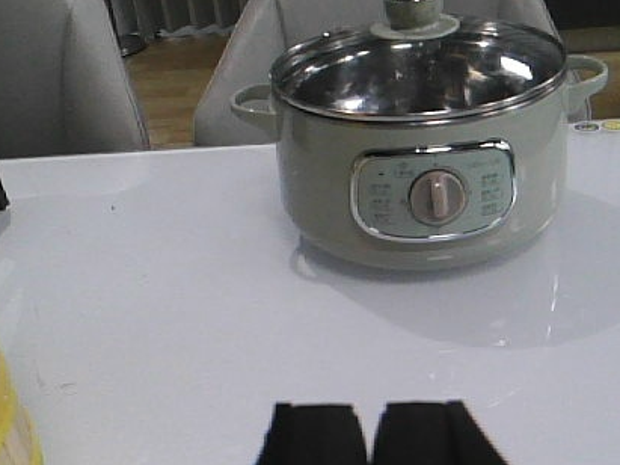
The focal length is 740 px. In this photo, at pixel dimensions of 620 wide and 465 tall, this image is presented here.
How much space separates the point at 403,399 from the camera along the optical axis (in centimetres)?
46.6

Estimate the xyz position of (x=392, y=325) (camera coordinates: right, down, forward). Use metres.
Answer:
(0.061, 0.068, 0.539)

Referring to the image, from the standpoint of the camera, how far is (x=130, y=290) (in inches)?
24.39

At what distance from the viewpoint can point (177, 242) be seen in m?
0.680

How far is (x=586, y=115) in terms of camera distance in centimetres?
83.5

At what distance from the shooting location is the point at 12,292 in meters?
0.639

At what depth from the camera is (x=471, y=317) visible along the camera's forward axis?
536mm

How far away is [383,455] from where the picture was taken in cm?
10.1

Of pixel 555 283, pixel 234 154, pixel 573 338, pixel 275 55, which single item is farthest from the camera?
pixel 275 55

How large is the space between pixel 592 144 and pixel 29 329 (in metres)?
0.565

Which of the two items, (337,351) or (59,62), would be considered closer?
(337,351)

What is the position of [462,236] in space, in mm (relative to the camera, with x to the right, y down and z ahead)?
(111, 3, 536)

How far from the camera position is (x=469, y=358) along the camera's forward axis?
49.7cm

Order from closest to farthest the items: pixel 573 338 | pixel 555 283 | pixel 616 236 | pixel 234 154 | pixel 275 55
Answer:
pixel 573 338, pixel 555 283, pixel 616 236, pixel 234 154, pixel 275 55

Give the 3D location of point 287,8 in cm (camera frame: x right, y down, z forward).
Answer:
(-2.7, -27.8, 94.2)

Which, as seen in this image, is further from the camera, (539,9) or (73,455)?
(539,9)

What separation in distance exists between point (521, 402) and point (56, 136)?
2.369 feet

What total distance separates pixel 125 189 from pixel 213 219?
0.419ft

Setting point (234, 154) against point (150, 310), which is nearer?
point (150, 310)

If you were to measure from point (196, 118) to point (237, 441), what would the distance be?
532 millimetres

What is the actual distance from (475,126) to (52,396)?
0.343 metres

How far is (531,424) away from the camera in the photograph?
43.6 centimetres

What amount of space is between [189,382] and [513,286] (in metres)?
0.253
